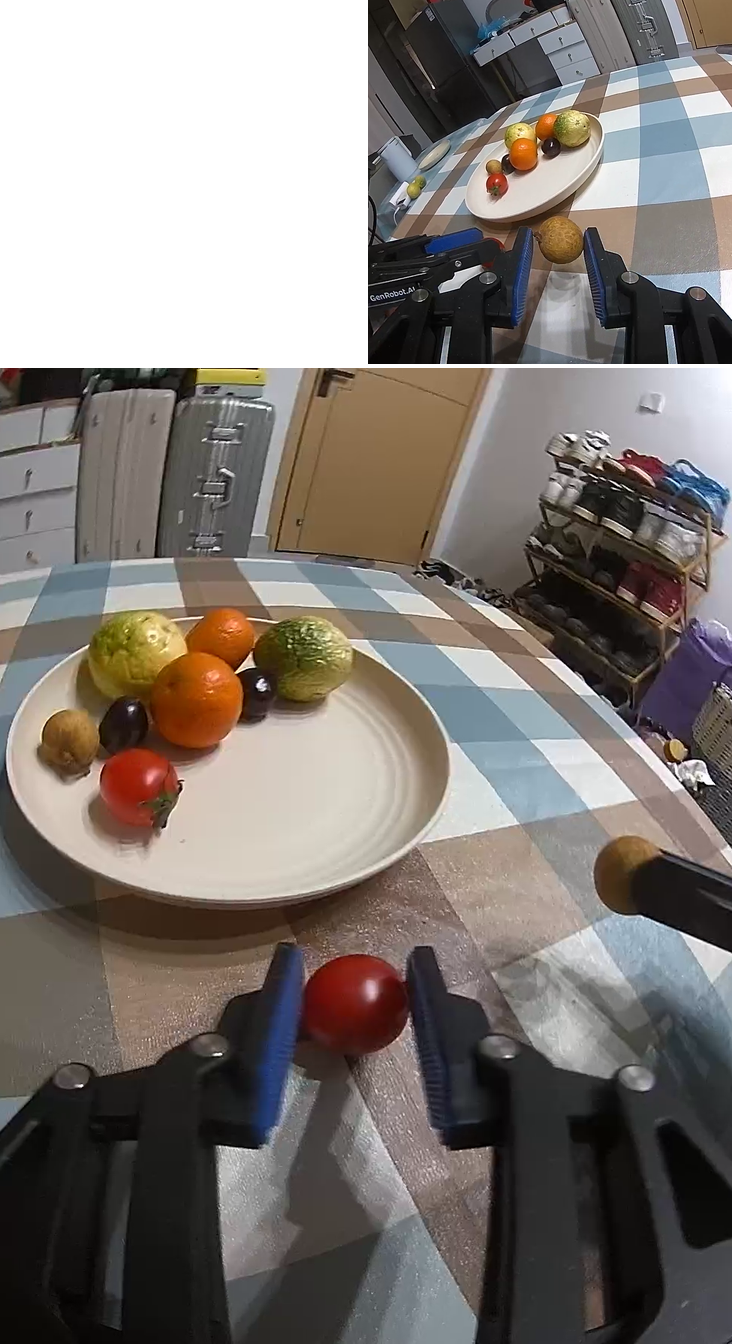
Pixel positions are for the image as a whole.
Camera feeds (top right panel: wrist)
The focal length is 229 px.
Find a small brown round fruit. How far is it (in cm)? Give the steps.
Location: (560, 244)
Opposite edges: (551, 216), (569, 263)
Span in pixels = √((569 − 551)² + (263 − 216)²) = 50 px
Physical span ≈ 2.8 cm
Depth = focal length × physical span ÷ span in pixels = 229 × 2.8 ÷ 50 = 12.8 cm
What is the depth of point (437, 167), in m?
0.85
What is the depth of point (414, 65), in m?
1.97
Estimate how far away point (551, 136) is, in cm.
31.2
